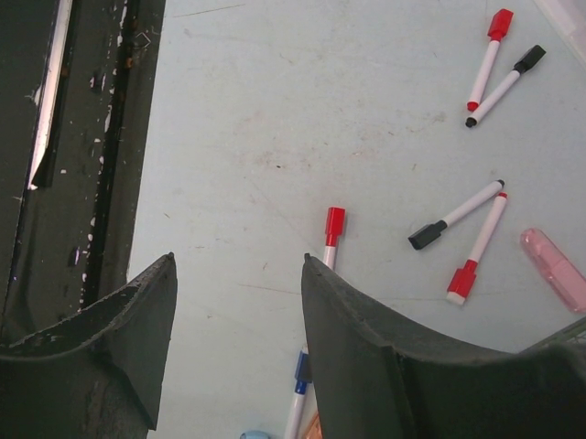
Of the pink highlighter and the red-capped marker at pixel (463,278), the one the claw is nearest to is the red-capped marker.
